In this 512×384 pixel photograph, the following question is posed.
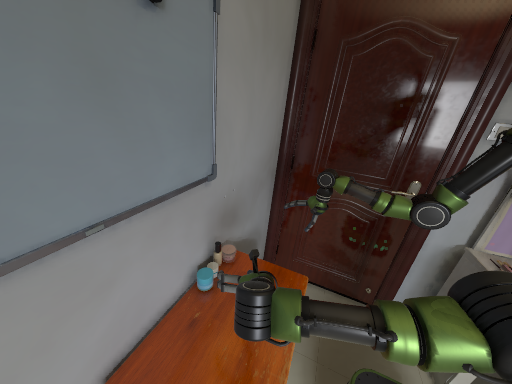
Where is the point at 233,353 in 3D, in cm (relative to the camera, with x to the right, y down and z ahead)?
(-6.3, 44.9, 53.7)

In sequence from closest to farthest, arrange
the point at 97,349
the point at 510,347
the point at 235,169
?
1. the point at 510,347
2. the point at 97,349
3. the point at 235,169

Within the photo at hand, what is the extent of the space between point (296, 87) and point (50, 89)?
1.266m

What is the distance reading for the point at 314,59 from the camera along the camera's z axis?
118.7cm

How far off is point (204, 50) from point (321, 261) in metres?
1.627

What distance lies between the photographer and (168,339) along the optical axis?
1.813 feet

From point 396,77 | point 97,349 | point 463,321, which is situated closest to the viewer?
point 463,321

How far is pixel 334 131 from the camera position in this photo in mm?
1270

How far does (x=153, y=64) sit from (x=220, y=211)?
1.823ft

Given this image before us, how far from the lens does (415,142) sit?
1.124 m

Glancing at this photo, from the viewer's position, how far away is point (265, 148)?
3.808ft

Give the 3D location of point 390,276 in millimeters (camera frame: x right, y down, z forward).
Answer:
(998, 627, 1433)

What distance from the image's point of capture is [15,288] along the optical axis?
0.285m

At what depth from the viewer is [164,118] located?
0.432 metres

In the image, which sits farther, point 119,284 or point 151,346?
point 151,346

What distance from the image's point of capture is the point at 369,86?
3.685ft

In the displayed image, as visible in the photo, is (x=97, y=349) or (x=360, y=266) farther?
(x=360, y=266)

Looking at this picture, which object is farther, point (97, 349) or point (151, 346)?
point (151, 346)

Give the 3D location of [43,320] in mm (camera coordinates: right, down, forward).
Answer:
(-359, 217, 326)

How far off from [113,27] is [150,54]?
0.224ft

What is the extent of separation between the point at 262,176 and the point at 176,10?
0.906 m

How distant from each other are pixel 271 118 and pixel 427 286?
1.603 m

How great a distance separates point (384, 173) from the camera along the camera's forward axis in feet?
4.061
